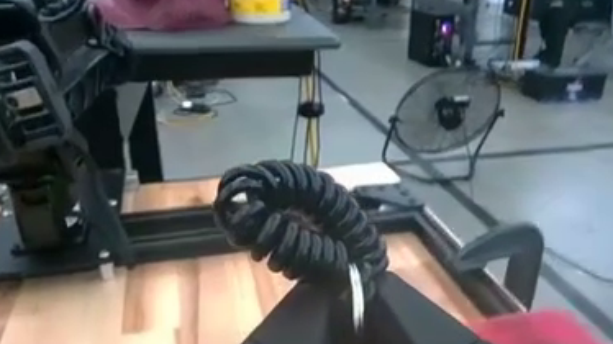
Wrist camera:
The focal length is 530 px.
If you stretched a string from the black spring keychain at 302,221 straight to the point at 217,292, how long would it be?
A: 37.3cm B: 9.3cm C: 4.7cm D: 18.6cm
A
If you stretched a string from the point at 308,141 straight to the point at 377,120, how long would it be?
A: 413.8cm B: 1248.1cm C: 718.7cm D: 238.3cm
D
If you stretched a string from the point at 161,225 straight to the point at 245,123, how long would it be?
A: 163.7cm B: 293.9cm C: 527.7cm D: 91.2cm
B
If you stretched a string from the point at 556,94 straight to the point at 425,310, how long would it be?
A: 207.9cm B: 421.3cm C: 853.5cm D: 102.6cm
B
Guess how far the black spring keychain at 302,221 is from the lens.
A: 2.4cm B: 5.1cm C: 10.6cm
C
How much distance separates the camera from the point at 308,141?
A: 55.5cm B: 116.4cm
B
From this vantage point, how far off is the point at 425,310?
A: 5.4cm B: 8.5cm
B
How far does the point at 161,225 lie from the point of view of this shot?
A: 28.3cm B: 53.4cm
B
